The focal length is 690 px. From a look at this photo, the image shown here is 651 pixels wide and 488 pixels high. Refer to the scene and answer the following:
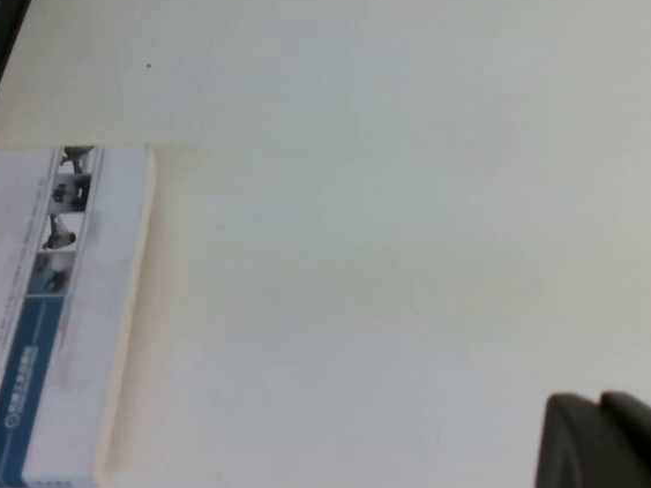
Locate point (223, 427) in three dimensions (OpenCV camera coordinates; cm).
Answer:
(-5.0, 9.1, 34.1)

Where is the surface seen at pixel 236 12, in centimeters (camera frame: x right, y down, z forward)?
(-6.5, -16.8, 50.5)

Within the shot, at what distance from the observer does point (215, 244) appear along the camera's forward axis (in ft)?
1.308

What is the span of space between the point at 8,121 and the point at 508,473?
1.236ft

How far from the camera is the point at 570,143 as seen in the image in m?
0.427

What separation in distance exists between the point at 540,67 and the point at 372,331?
0.723 ft

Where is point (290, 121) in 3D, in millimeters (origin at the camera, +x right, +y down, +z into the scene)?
(-23, -79, 446)

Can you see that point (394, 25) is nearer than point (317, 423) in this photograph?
No

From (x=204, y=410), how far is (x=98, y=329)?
6.7 cm

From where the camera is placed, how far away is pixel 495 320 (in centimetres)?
36.7

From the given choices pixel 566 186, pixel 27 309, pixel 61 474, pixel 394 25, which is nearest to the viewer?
pixel 61 474

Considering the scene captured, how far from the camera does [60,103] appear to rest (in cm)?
46.7

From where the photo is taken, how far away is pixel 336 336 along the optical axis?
365 millimetres

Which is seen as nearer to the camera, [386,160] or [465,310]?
[465,310]

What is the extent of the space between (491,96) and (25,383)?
1.049ft

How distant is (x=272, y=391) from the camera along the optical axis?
0.350m

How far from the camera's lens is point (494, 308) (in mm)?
371

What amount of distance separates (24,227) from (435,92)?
0.863ft

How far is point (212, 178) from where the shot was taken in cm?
42.5

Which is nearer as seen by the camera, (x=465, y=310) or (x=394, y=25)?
(x=465, y=310)

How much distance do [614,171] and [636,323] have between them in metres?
0.098

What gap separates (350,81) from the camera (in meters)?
0.462

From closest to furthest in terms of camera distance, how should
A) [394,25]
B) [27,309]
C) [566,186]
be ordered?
1. [27,309]
2. [566,186]
3. [394,25]
